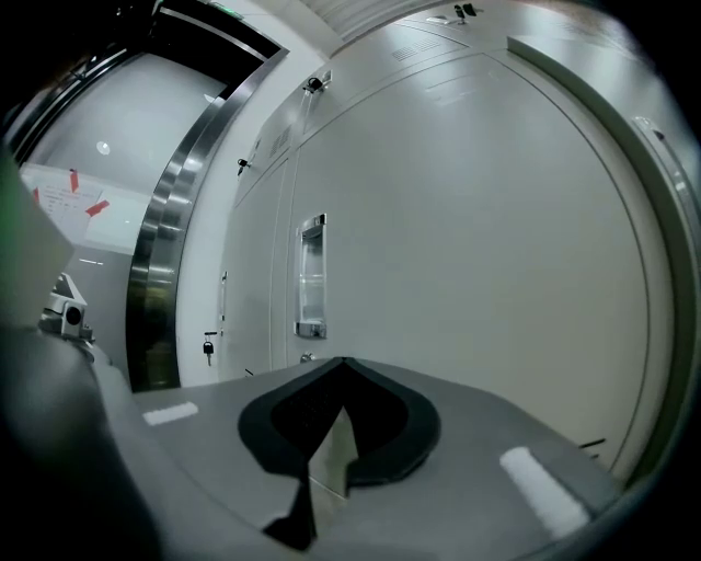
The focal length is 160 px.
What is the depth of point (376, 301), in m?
0.103
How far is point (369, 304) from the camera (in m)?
0.106
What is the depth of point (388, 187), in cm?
10.9
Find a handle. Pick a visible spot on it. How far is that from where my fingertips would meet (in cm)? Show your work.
Where the fingertips would meet: pixel (340, 356), depth ≈ 10.7 cm
Handle: pixel (311, 276), depth ≈ 14.3 cm
Ahead = object depth - fingertip depth = 14.3 - 10.7 = 3.6 cm
Right of the fingertips ≈ -2.7 cm
Down from the fingertips ≈ -5.5 cm
Total distance = √(ahead² + right² + down²) = √(3.6² + (-2.7)² + (-5.5)²) = 7.1 cm
